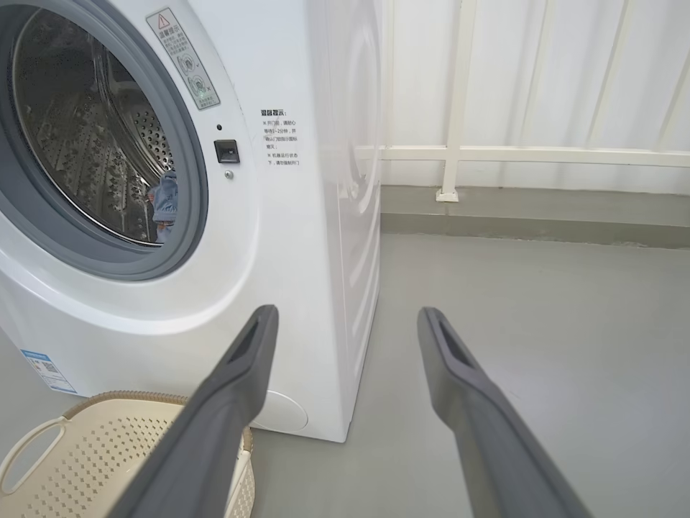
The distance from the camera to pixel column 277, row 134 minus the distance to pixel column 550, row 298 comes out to -55.1 cm.
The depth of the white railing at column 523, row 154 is 102.5 cm.
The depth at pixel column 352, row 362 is 52.2 cm.
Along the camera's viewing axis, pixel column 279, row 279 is 36.9 cm out.
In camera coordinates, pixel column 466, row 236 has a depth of 113.1 cm.
